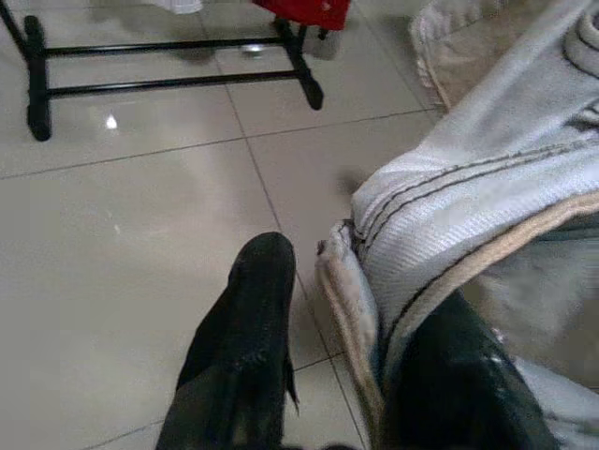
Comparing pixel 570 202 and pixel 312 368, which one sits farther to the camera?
pixel 312 368

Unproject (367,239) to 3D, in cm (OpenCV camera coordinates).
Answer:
(1.3, 0.3, 8.0)

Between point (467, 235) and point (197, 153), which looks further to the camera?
point (197, 153)

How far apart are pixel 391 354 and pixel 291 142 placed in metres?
0.877

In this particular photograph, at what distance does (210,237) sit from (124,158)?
0.260 metres

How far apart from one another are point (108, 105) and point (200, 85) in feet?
0.705

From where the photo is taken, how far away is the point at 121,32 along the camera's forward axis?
967 millimetres

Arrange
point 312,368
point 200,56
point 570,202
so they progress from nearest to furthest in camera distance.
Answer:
point 570,202 < point 312,368 < point 200,56

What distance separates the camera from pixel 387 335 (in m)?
0.072

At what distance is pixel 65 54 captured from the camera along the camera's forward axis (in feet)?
2.976

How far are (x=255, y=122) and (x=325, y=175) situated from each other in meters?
0.210

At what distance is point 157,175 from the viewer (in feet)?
2.676

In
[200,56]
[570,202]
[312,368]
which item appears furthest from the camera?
[200,56]

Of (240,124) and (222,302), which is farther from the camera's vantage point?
(240,124)

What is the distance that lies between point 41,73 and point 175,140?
346 mm

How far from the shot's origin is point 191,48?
0.978 metres

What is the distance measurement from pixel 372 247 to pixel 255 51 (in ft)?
3.479

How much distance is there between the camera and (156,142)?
845 millimetres

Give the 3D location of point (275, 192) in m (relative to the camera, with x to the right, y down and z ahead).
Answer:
(-0.061, -0.075, 0.842)

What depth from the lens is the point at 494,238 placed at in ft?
0.205

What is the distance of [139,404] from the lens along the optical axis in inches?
24.58

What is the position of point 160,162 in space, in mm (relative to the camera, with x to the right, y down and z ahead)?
(-309, -139, 827)

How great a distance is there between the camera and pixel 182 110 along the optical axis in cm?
88.9
